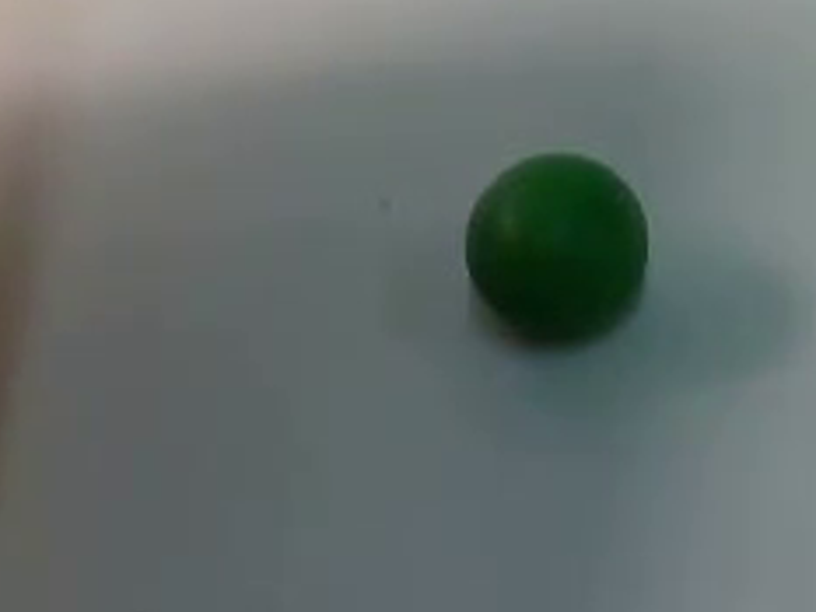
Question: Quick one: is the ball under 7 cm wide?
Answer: Yes.

